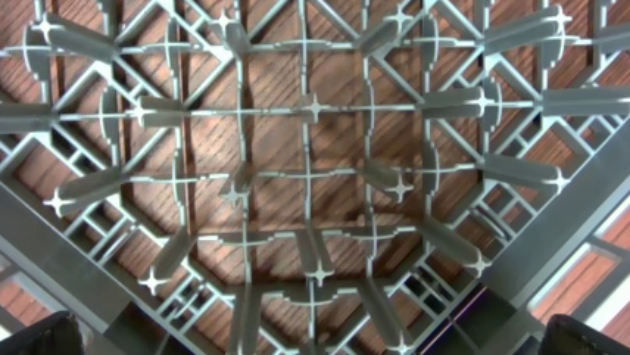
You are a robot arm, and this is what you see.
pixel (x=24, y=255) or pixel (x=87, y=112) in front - Pixel (x=24, y=255).
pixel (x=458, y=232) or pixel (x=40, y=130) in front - Pixel (x=40, y=130).
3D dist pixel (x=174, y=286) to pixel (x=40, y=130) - 119 mm.
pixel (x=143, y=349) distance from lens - 261 mm.
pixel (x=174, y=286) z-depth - 295 mm.
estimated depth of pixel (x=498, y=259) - 298 mm.
